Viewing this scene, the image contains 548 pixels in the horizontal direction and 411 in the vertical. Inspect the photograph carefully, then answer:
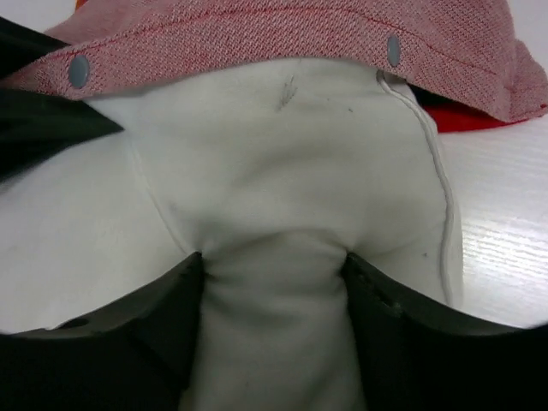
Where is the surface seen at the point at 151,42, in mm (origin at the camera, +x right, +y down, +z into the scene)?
(-47, -61, 122)

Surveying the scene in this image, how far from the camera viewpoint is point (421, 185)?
144 mm

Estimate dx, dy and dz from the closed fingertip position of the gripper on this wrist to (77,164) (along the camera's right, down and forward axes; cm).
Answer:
(-9.3, -4.4, 0.9)

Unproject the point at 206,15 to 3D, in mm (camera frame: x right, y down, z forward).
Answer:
(-25, -68, 117)

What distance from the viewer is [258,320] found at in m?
0.120

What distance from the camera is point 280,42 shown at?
0.115 metres

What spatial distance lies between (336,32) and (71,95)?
107mm

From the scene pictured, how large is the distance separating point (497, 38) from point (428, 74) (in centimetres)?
5.1

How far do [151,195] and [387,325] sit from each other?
4.27 inches

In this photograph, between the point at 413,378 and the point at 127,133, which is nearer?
the point at 413,378

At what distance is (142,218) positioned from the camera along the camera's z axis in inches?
5.82

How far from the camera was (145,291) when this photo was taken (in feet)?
0.321

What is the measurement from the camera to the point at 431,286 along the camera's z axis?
14.9 cm

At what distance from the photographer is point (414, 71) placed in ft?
0.441

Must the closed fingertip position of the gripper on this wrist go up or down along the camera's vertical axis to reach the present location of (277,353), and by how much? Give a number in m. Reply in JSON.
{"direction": "down", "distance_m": 0.027}

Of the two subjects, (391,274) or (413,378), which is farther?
(391,274)

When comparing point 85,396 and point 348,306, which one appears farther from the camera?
point 348,306

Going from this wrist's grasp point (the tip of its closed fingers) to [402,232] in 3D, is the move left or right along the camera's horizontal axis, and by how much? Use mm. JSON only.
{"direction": "right", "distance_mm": 55}

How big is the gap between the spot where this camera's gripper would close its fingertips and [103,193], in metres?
0.084

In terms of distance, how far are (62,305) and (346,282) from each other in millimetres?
131

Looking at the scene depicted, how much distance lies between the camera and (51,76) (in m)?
0.133

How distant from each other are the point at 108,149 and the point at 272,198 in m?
0.084

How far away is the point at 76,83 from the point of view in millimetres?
132

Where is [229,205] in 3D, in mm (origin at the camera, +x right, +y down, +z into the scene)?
(-18, -1, 125)

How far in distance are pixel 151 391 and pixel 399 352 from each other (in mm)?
62
